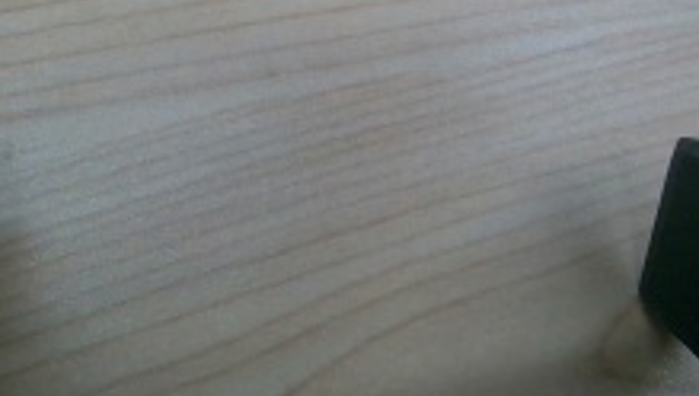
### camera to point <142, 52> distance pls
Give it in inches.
Somewhere near 4.2 in.

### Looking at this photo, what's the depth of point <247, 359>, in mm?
That's 93 mm.

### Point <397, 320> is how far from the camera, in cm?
It's about 9.8 cm away.

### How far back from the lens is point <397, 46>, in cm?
Around 11.4 cm.

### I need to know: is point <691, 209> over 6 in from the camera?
nope

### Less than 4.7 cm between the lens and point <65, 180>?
nope

